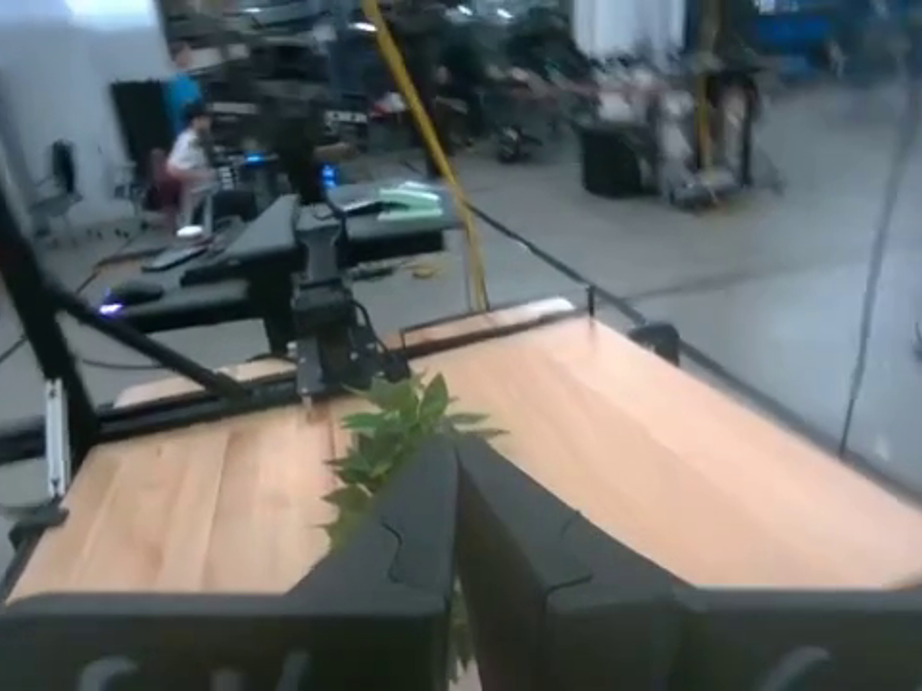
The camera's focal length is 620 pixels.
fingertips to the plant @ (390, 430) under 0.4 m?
Yes.
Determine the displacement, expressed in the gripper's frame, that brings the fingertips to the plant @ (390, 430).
0.017 m left, then 0.148 m down, then 0.288 m forward.
